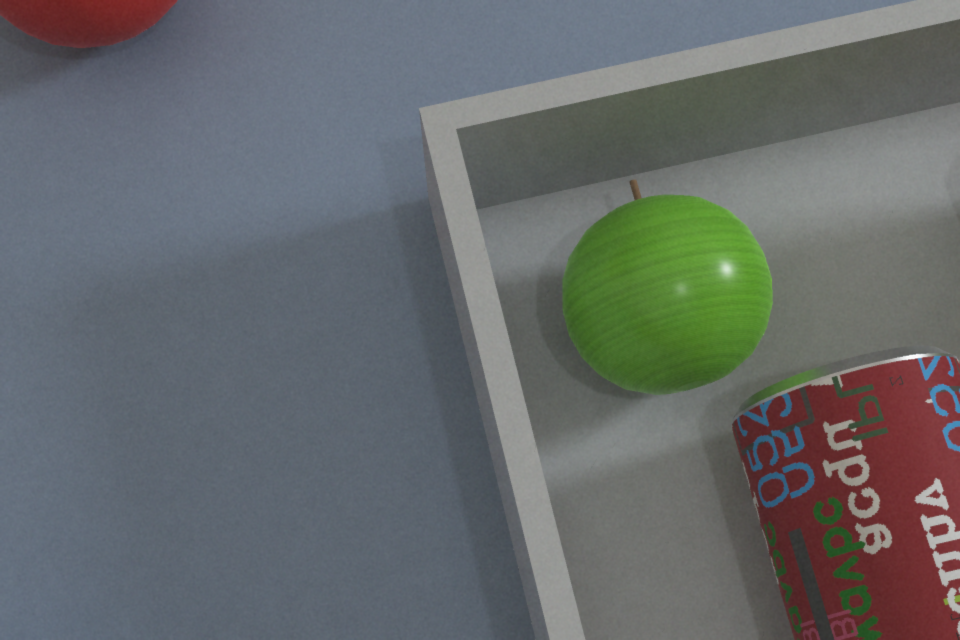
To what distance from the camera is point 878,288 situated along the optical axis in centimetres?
50.5

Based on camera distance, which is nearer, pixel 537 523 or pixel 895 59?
pixel 537 523

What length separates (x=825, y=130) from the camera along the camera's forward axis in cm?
52.1

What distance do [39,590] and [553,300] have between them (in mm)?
202

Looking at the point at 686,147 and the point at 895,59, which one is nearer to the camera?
the point at 895,59

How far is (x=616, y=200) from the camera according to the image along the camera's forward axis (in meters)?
0.515

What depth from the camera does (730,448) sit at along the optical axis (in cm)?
48.8

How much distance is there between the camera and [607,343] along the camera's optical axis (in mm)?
446

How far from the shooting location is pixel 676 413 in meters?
0.491

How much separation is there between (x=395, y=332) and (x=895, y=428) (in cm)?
17.8

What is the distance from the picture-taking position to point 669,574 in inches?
18.70

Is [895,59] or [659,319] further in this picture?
[895,59]

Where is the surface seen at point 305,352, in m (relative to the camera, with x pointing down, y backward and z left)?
(0.012, -0.502, 0.062)

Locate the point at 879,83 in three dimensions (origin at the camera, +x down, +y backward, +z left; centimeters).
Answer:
(-8.2, -49.1, -13.9)

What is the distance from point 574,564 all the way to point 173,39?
249 millimetres

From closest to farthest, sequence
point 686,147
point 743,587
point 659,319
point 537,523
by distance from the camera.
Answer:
point 537,523, point 659,319, point 743,587, point 686,147

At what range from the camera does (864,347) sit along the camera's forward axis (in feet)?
1.634

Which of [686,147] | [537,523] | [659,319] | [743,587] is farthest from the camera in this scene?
[686,147]

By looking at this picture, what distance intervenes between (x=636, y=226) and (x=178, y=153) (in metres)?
0.183

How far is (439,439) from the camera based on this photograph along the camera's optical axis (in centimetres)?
49.2

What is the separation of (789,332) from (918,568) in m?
0.119

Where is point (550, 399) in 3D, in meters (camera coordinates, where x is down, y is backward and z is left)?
(0.028, -0.493, -0.025)

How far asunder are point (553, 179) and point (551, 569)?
157 millimetres
